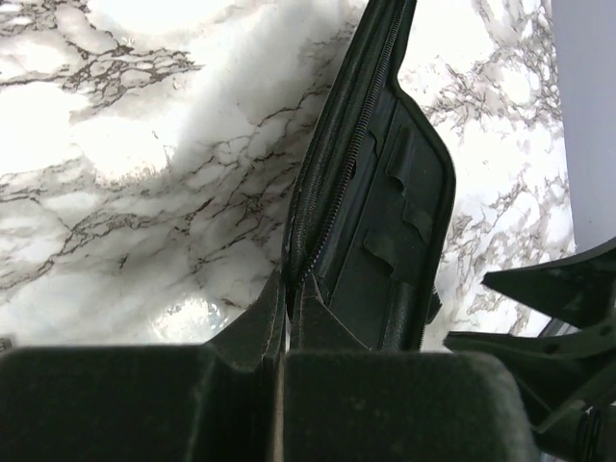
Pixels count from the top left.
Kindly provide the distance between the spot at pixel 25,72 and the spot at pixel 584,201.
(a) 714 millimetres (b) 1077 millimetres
(a) 714 millimetres
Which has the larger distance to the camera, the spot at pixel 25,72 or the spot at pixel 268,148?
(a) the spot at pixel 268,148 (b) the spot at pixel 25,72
(a) the spot at pixel 268,148
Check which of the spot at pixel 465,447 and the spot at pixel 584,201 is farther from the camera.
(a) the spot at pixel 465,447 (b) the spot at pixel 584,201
(b) the spot at pixel 584,201
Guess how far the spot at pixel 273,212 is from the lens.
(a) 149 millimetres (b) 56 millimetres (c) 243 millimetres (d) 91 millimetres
(c) 243 millimetres
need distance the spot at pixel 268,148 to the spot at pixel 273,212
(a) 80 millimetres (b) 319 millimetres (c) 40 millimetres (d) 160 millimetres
(c) 40 millimetres
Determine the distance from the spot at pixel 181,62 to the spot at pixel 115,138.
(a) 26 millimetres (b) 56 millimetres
(b) 56 millimetres
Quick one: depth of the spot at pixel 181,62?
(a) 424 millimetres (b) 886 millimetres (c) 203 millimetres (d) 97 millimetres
(c) 203 millimetres
